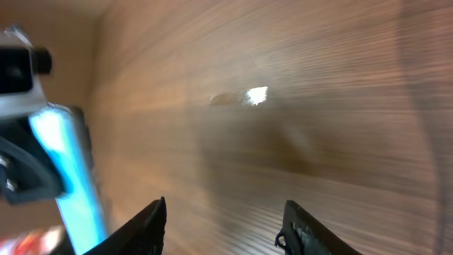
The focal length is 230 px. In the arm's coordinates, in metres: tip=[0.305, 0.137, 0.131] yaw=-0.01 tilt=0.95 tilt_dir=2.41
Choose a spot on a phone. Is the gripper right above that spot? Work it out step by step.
Phone: at (67, 170)
Where the gripper would land: (348, 184)
Gap right in the image ≈ -0.095 m
Gap up in the image ≈ 0.014 m
Image right, in the arm's axes = (cos(yaw), sin(yaw)) = (cos(-0.01), sin(-0.01)) = (1.000, -0.010)
Image up, in the arm's axes = (-sin(yaw), cos(yaw)) = (0.010, 1.000)
Move = gap right * image right + gap up * image up = -0.095 * (1.000, -0.010) + 0.014 * (0.010, 1.000) = (-0.095, 0.015) m
Target = tip + move = (0.305, 0.137) + (-0.095, 0.015) = (0.210, 0.152) m
Length of the move = sqrt((-0.095)^2 + 0.015^2) = 0.096 m
Lined up (within 0.02 m)? 0.096 >= 0.02, so no
